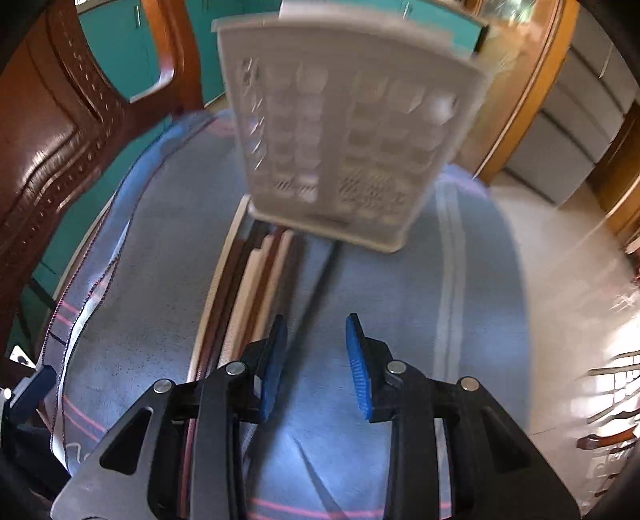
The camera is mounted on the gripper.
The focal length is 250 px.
camera depth of the point at <260, 336> = 13 centimetres
camera depth of the point at <407, 57> = 6 centimetres
camera depth of the point at <266, 347> = 9 centimetres
camera depth of the point at <279, 460> = 10 centimetres
camera depth of the point at <389, 405> = 6 centimetres
camera depth of the point at <458, 252> = 17 centimetres
the point at <178, 371> camera depth = 12 centimetres
direct distance the point at <407, 57>–the point at <266, 347> = 13 centimetres
